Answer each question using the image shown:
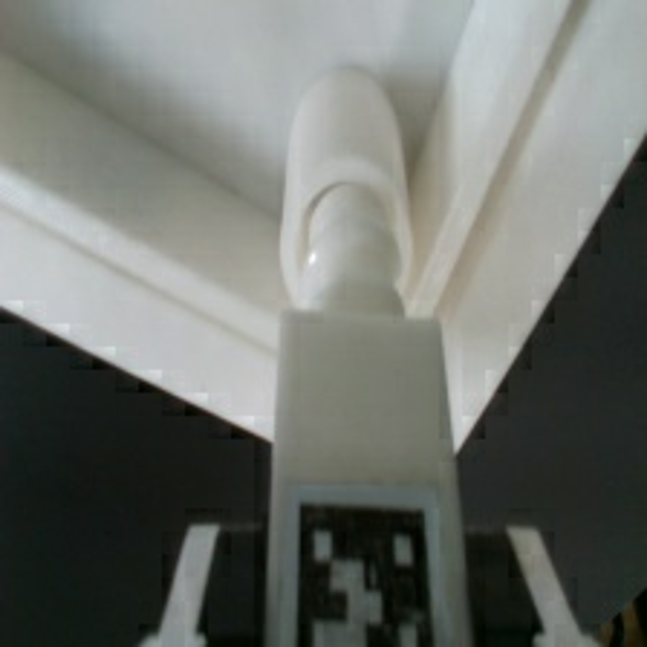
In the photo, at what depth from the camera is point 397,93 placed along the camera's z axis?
124mm

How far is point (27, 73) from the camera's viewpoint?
0.404 ft

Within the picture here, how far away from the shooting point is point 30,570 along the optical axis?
230 mm

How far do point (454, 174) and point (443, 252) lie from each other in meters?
0.011

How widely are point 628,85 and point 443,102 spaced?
42 millimetres

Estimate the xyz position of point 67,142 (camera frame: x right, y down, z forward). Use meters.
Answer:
(-0.067, -0.026, 0.119)

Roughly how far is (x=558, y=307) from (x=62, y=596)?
9.72 inches

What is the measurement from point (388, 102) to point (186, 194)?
5.8 centimetres

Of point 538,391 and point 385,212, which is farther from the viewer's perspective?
point 538,391

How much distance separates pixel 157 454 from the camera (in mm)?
190

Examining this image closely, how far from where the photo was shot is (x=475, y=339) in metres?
0.126

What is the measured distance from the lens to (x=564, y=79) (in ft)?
0.321

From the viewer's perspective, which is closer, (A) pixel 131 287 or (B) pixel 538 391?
(A) pixel 131 287

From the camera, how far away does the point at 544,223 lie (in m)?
0.111

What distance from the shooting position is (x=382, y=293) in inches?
3.35

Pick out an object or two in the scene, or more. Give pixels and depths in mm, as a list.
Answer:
- leg (362, 434): 72 mm

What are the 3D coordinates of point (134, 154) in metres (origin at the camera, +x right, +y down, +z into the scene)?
(-0.054, -0.026, 0.127)
